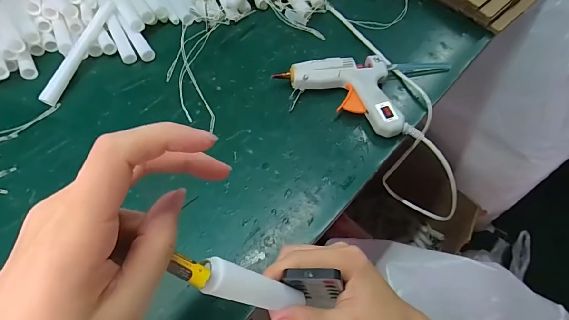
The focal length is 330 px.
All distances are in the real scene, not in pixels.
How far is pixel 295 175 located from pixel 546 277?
54.55 inches

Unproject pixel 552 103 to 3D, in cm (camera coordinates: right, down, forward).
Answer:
(48.6, -10.2, 60.4)

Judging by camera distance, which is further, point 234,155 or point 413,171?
point 413,171

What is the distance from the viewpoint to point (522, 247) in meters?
0.854

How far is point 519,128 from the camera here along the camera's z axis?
66.5 cm

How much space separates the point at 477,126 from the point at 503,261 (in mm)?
464

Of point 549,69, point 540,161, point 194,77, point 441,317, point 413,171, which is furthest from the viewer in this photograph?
point 540,161

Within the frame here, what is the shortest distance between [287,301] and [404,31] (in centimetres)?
39.7

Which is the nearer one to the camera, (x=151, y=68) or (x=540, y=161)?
(x=151, y=68)

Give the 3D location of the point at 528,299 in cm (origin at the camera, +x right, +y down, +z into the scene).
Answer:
(41.0, 23.4, 55.9)

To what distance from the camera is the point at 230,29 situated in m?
0.452

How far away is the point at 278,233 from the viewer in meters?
0.322

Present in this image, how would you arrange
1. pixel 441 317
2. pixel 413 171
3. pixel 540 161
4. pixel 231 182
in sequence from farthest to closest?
pixel 540 161
pixel 441 317
pixel 413 171
pixel 231 182

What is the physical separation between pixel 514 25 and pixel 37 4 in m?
0.721

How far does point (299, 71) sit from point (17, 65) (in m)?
0.345

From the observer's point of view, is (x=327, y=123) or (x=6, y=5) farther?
(x=6, y=5)

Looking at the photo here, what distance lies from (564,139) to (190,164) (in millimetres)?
767

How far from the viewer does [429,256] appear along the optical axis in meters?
0.651

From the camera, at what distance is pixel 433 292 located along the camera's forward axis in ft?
2.100

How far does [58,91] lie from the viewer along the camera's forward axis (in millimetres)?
393

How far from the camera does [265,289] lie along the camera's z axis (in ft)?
0.675

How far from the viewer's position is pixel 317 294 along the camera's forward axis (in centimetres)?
25.6

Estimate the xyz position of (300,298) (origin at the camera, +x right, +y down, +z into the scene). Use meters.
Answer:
(0.011, 0.095, 0.228)
